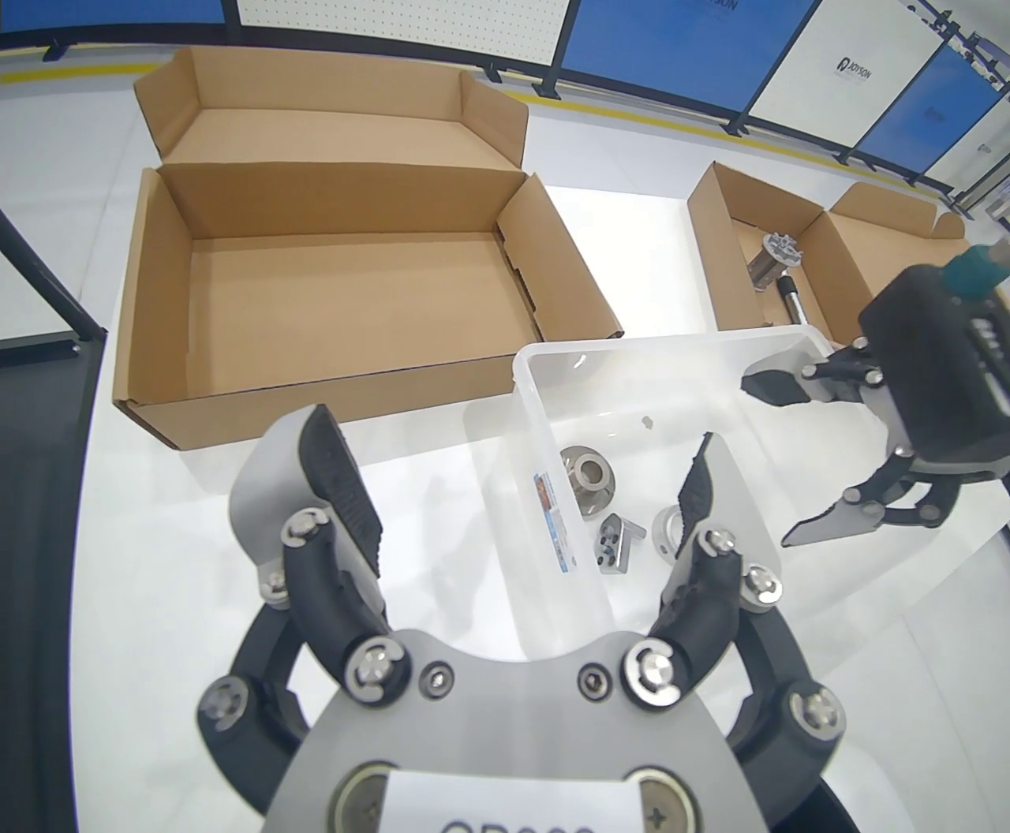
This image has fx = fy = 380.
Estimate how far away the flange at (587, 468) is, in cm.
29.7
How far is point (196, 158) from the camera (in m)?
0.279
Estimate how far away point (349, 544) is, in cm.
8.8
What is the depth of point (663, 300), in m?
0.439
